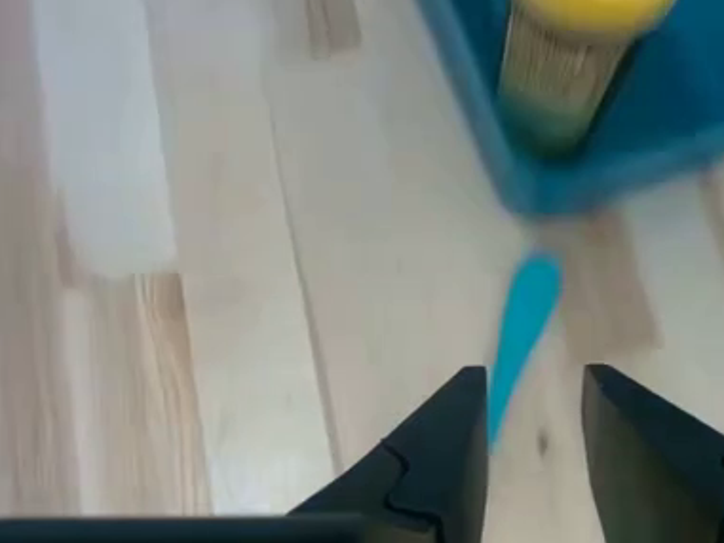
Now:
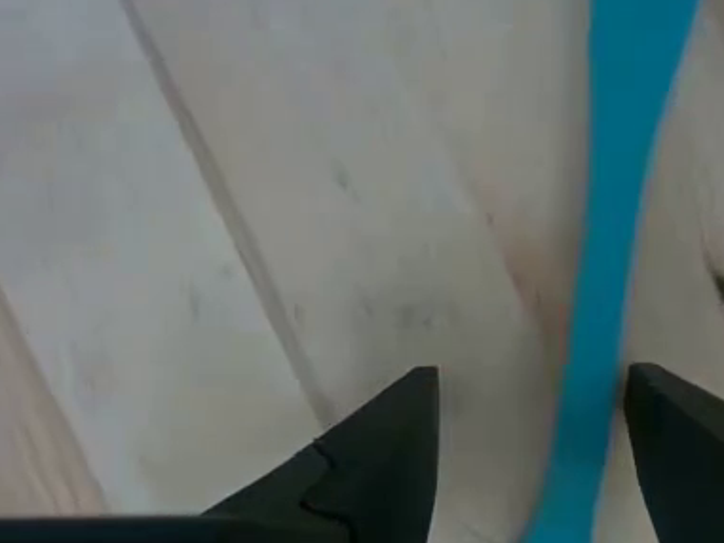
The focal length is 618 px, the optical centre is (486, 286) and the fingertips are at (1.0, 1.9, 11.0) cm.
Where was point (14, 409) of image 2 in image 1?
[182, 441]
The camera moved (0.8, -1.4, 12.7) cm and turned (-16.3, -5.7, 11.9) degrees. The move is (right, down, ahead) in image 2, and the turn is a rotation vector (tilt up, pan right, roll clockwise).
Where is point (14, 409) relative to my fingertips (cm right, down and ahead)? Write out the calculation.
In image 1: (182, 441)
Lens distortion: small
Corrected for the turn = (182, 441) rotated by (16.3, 5.7, -11.9) degrees = (283, 309)
Parallax in x = 283 − 14 = 269 px
Pixels from centre = 283 − 486 = -203 px
Depth = (focal length × move right − pixels from centre × move ahead) ÷ parallax = (618 × 0.8 − (-203) × 12.7) ÷ 269 = (494.4 − (-2578.1)) ÷ 269 = 3072.5 ÷ 269 = 11.4 cm
Right of the camera ≈ -8.9 cm
Down from the camera ≈ 2.3 cm
From the fingertips = (right, down, depth) − fingertips = (-8.9, 2.3, 11.4) − (1.0, 1.9, 11.0) = (-9.9, 0.4, 0.4) cm
Between the fingers? no
